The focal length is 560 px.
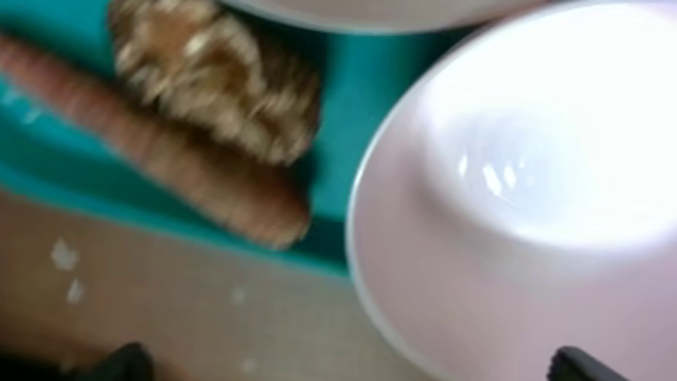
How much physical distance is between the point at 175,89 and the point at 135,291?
0.113 metres

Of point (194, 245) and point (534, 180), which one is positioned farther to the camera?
point (194, 245)

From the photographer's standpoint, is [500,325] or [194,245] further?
[194,245]

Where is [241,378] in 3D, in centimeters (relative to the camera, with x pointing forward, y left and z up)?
(25.7, 4.4, -8.6)

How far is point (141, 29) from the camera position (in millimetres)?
158

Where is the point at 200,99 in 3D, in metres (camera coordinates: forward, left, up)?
(0.157, 0.039, 0.026)

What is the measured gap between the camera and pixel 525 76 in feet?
0.535

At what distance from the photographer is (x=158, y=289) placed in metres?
0.236

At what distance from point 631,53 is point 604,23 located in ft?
0.044

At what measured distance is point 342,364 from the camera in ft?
0.796

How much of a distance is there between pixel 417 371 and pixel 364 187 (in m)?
0.128

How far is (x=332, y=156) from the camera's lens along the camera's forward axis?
187mm

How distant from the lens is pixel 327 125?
18.1 cm

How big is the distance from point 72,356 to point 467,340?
19.4 centimetres

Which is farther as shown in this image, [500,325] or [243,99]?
[500,325]

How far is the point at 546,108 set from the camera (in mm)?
167

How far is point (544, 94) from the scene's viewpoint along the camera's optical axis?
0.166m

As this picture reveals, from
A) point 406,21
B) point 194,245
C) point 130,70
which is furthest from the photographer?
point 194,245

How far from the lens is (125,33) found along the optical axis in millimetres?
160

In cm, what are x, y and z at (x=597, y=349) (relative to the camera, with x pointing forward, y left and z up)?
(17.4, -8.2, -5.0)

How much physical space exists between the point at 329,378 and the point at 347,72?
143 millimetres

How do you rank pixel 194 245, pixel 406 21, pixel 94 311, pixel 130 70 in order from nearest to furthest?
pixel 406 21 < pixel 130 70 < pixel 194 245 < pixel 94 311

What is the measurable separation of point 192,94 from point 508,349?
0.408 ft
